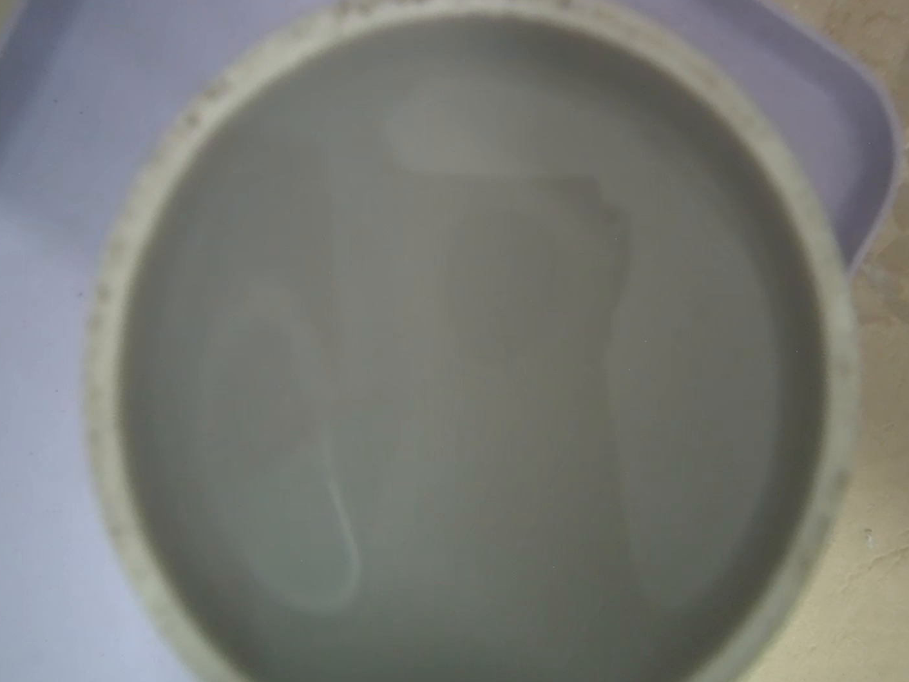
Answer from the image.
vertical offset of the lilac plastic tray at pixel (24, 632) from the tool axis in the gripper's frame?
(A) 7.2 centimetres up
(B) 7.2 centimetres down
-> B
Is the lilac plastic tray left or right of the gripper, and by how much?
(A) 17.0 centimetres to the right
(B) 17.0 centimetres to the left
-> B
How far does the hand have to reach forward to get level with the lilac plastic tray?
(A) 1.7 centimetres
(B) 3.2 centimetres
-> B
